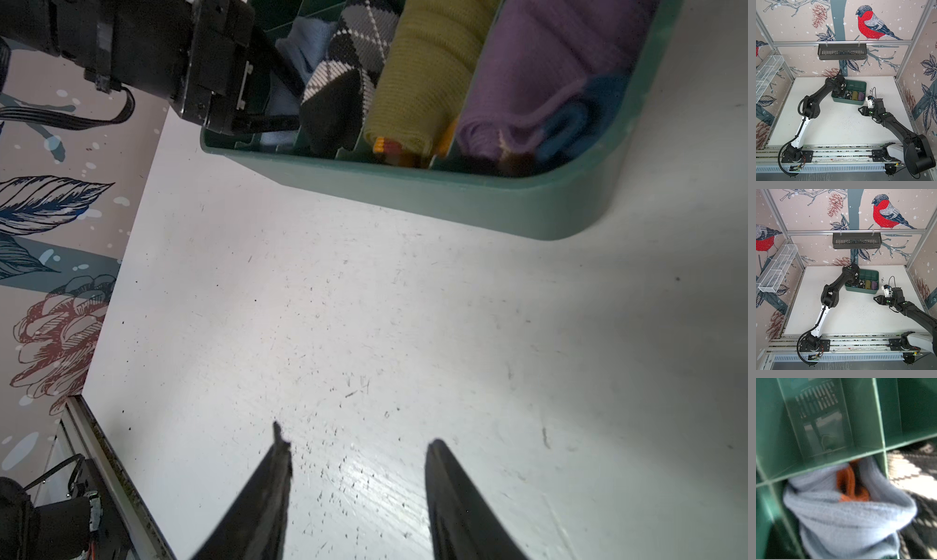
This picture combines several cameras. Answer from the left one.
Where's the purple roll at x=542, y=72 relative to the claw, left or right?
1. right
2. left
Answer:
1. right
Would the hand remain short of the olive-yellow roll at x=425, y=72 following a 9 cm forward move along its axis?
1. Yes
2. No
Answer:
1. Yes
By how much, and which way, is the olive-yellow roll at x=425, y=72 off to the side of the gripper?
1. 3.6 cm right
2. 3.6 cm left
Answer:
1. 3.6 cm right
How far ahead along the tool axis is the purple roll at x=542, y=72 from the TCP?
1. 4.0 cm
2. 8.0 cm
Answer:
2. 8.0 cm
